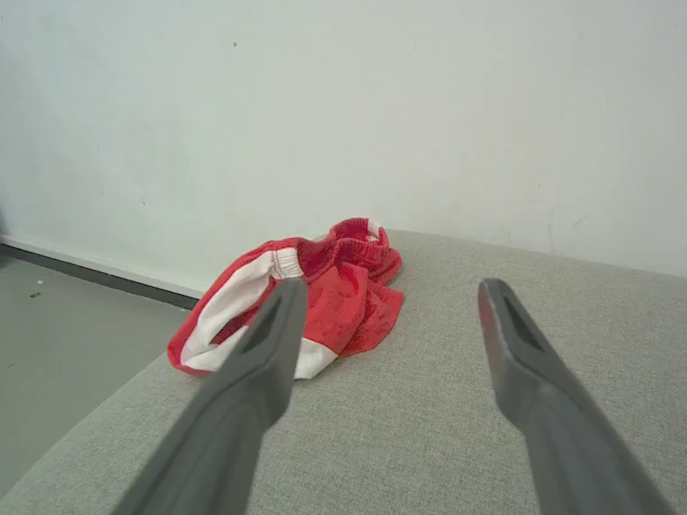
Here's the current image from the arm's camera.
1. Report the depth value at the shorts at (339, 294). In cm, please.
36.2 centimeters
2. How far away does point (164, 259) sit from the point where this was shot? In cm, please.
112.5 centimeters
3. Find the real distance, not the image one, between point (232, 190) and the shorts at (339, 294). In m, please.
0.607 meters
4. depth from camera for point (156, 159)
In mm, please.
976 millimeters
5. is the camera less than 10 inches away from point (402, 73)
no
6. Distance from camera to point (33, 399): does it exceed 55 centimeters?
yes
